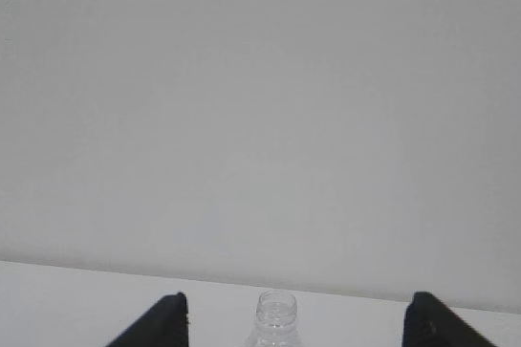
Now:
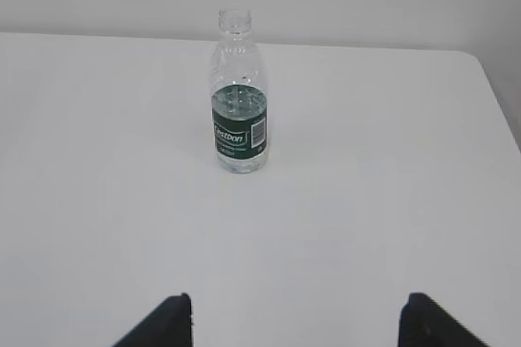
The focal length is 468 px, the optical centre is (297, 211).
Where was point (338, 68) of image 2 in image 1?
[387, 329]
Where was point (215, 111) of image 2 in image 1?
out of view
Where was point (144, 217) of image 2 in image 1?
out of view
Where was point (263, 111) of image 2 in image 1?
out of view
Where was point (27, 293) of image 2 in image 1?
out of view
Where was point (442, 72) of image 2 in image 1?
[511, 342]
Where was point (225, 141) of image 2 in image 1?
out of view
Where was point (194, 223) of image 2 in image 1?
out of view
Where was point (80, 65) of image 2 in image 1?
[98, 312]
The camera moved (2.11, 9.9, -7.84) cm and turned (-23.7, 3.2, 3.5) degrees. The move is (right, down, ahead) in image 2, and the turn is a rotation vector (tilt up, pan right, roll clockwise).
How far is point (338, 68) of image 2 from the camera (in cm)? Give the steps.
Match in image 1: (387, 329)
Lens distortion: small
With the camera's turn undone = (387, 329) rotated by (23.7, -3.2, -3.5) degrees = (360, 127)
Parallax in y = 127 - 68 = 59 px
Pixels from centre = 127 - 211 = -84 px
Depth = (focal length · move down - pixels from centre · move ahead) / parallax = (468 · 9.9 - (-84) · (-7.84)) / 59 = (4633.2 - 658.56) / 59 = 3974.64 / 59 = 67.4 cm
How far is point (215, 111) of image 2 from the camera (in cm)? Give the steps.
Match in image 1: out of view, so can't triangulate
Depth ≈ 46.5 cm
